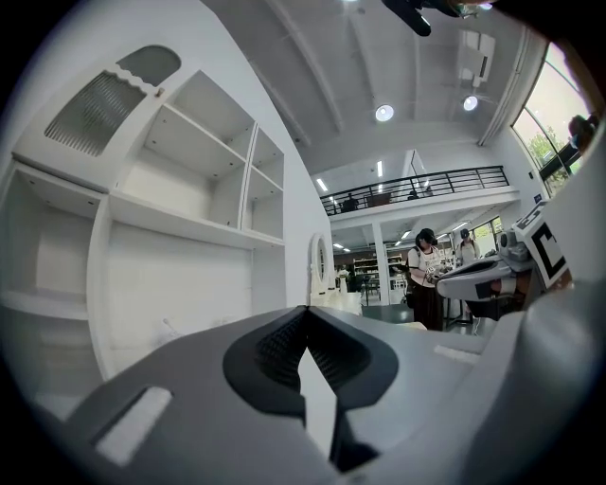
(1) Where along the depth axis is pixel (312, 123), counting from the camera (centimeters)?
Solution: 393.5
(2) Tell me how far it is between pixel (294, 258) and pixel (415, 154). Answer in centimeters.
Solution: 573.2
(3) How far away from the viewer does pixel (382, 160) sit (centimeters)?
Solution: 453.2
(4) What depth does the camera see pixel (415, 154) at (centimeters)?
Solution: 382.5
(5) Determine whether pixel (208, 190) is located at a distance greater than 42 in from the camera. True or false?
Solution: False.
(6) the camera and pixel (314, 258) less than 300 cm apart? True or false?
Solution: True.
